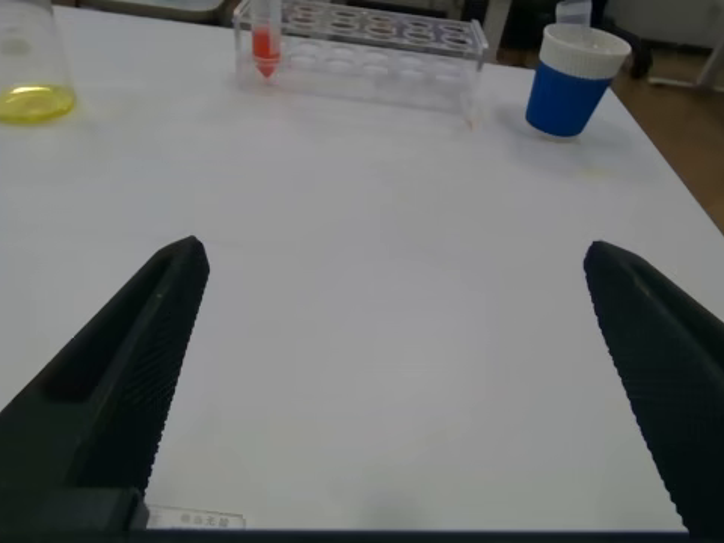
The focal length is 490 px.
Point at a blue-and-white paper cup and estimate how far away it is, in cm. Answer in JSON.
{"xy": [582, 53], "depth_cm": 42.0}
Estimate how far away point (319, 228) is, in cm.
35.4
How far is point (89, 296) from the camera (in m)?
0.286
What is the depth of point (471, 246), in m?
0.357
